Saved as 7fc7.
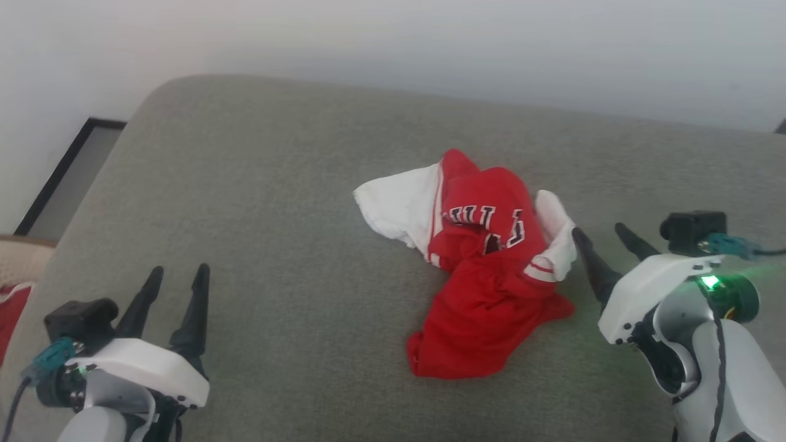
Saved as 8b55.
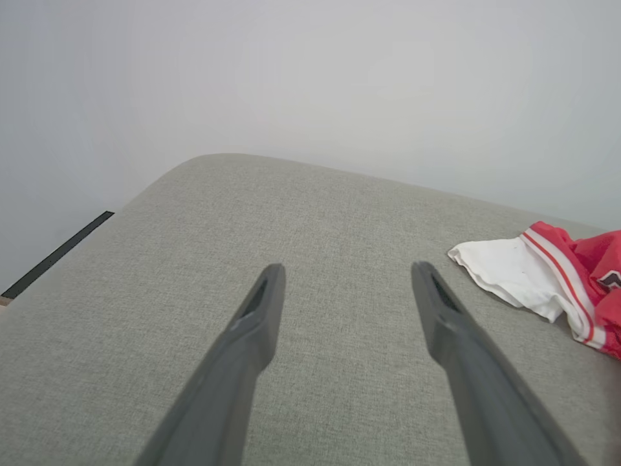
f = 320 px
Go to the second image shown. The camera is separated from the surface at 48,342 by 25.7 centimeters.
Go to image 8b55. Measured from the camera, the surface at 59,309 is 28.2 centimeters away.
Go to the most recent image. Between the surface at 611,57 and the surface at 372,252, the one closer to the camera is the surface at 372,252.
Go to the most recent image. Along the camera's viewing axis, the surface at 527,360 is 23.9 centimeters out.
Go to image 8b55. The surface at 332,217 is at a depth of 38.0 centimeters.
